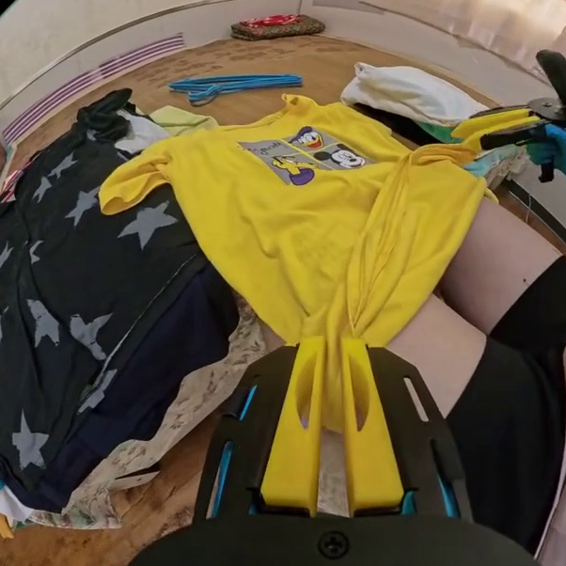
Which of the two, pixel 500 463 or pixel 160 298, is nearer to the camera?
pixel 500 463

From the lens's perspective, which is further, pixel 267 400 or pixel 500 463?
pixel 500 463

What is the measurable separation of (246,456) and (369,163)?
1.599ft

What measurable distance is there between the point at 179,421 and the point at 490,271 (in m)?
0.63

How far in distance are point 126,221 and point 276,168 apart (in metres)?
0.24

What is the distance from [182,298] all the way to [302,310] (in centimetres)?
14.6

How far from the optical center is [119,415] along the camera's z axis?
0.966 feet

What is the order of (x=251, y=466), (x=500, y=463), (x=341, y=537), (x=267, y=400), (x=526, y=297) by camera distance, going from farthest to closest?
(x=526, y=297) → (x=500, y=463) → (x=267, y=400) → (x=251, y=466) → (x=341, y=537)

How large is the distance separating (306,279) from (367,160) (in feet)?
1.02

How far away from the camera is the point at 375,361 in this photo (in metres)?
0.10

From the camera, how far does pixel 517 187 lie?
1.33 meters

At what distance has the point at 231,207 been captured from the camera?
14.33 inches

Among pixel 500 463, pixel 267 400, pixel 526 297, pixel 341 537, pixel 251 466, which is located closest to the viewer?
pixel 341 537

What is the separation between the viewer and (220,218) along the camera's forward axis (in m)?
0.35

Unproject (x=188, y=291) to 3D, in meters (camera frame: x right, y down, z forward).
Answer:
(-0.112, 0.007, 0.312)

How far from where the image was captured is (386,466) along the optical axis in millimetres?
55

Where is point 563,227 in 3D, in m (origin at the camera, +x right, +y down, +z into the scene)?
(1.860, -0.527, 1.146)

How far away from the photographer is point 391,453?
0.192 ft

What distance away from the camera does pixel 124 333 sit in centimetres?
29.9

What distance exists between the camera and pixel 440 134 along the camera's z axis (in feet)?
1.69

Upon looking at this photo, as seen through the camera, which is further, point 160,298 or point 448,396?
point 160,298

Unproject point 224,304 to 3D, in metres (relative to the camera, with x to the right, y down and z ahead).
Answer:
(-0.076, 0.025, 0.344)

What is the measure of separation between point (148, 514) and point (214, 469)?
42.58 inches
